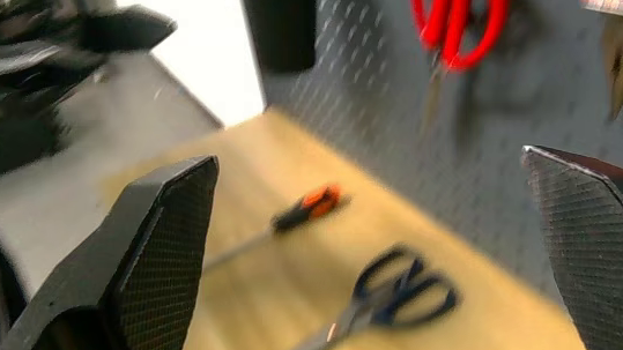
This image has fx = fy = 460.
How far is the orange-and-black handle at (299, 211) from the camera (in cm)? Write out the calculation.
True span ≈ 8.8 cm
Edges: (271, 226), (340, 192)
Span in the image = √((340 − 271)² + (226 − 192)²) = 77 px
Distance = focal length × true span / span in the image = 460 × 8.8 / 77 = 52.6 cm
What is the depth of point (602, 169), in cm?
7.9
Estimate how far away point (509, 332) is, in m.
0.357
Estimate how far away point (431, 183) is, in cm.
45.1
